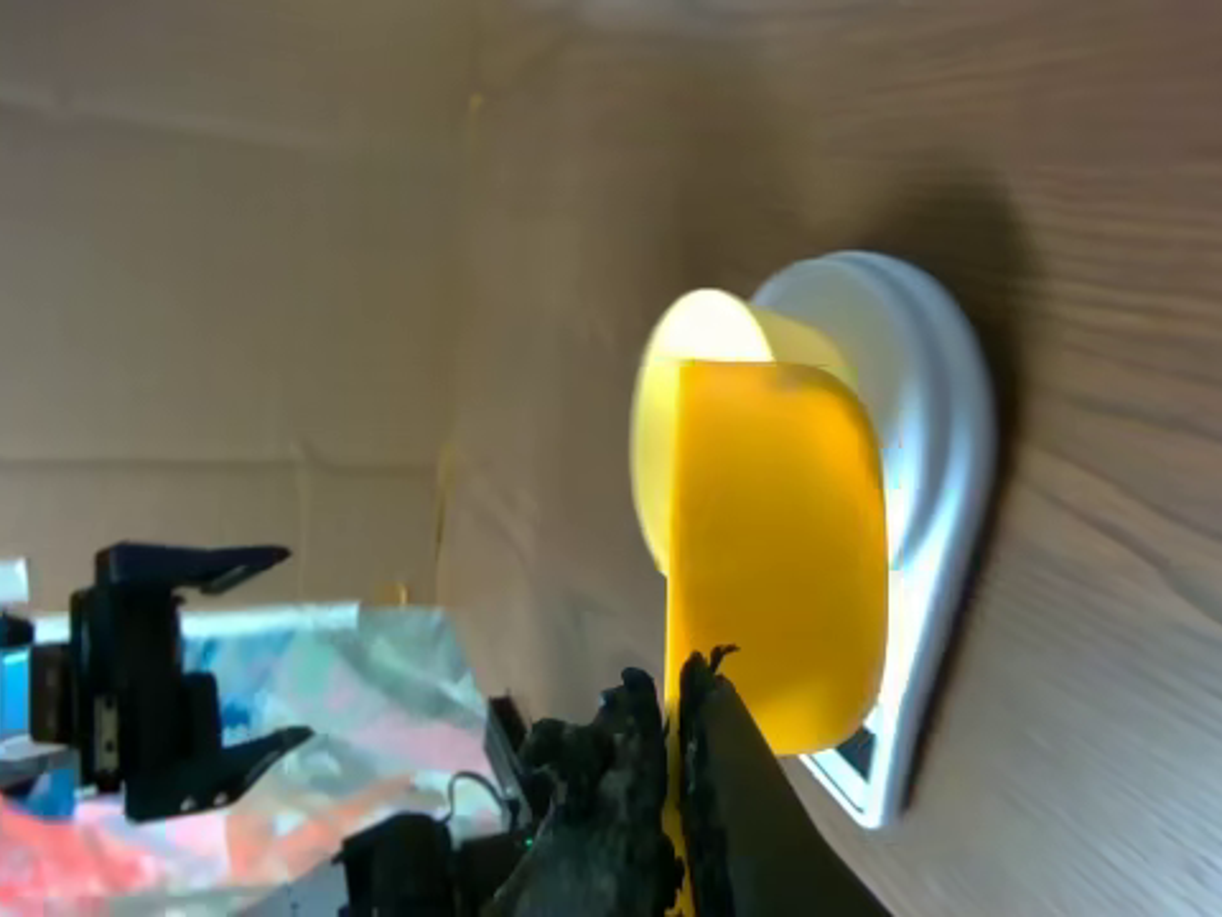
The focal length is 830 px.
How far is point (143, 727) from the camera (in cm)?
40.2
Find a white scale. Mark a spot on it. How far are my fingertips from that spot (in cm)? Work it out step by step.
Where the fingertips would meet: at (644, 757), depth ≈ 9.5 cm
White scale: at (884, 309), depth ≈ 30.0 cm
Forward = object depth - fingertip depth = 30.0 - 9.5 = 20.5 cm
Right of the fingertips ≈ 8.7 cm
Down from the fingertips ≈ -8.7 cm
Straight-line distance = √(forward² + right² + down²) = √(20.5² + 8.7² + (-8.7)²) = 23.9 cm
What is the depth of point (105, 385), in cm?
93.8
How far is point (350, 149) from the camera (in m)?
0.97
